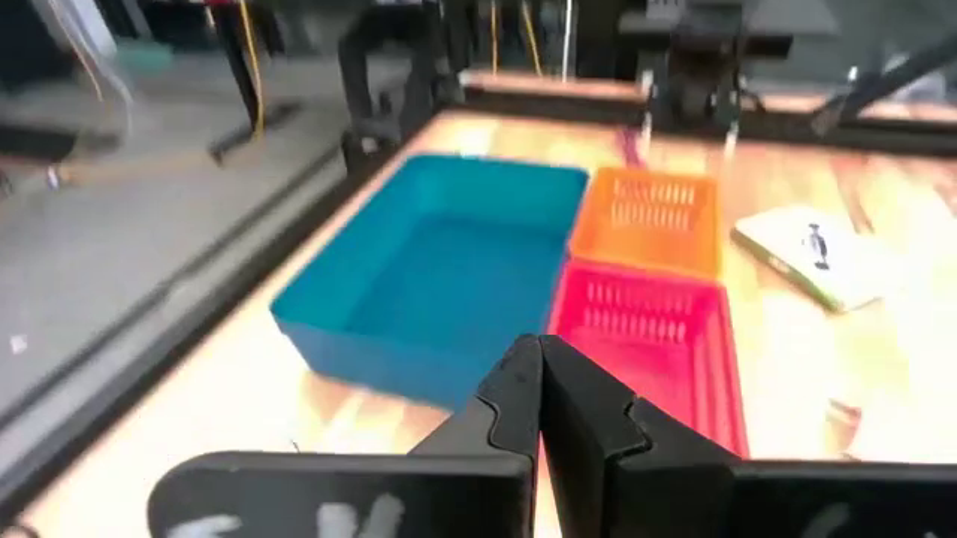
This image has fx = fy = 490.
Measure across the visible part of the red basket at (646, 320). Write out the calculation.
Real size ~ 13.3 cm
Edges: (563, 268), (737, 377)
Apparent size = sqrt((737 - 563)**2 + (377 - 268)**2) = 205 px
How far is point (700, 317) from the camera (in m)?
0.348
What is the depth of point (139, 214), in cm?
210.4
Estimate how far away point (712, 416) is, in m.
0.297
